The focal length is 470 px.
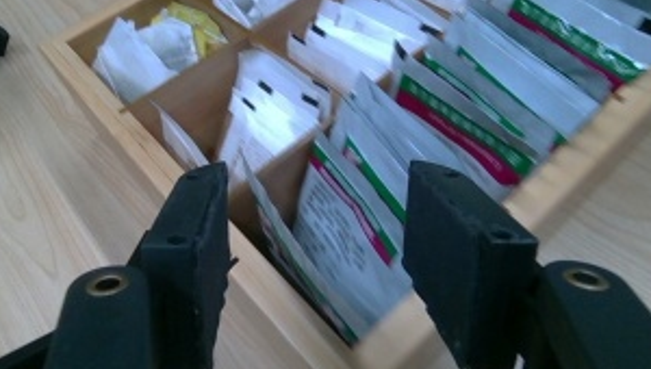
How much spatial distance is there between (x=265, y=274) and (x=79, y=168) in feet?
0.60

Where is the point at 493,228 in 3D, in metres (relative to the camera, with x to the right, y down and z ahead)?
(0.026, 0.007, 0.076)

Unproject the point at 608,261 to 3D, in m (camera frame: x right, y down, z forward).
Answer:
(0.127, 0.035, 0.227)

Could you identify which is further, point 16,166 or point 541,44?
point 16,166

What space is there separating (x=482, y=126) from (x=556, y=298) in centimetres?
11.8

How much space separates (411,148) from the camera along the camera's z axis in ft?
0.53

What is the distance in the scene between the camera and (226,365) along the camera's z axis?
0.21m

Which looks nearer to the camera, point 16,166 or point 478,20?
point 478,20

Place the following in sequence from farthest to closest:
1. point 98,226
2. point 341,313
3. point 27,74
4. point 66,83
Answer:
point 27,74 > point 98,226 > point 66,83 > point 341,313

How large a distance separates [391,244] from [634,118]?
102mm

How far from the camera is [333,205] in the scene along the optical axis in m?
0.18

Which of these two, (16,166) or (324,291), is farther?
(16,166)

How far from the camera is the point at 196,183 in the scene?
0.09 metres

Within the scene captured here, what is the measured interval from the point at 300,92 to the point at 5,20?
0.32 metres

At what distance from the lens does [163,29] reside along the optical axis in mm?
233

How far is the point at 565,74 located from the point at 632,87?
1.09 inches

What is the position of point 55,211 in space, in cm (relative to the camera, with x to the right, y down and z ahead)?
(-15.5, 1.6, 25.7)

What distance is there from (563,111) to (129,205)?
21.4cm

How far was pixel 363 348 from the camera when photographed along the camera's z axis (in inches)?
5.42

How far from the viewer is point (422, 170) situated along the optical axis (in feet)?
0.32

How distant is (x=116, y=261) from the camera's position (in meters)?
0.24

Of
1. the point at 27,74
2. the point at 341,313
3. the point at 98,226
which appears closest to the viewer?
the point at 341,313

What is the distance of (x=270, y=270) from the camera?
0.15m
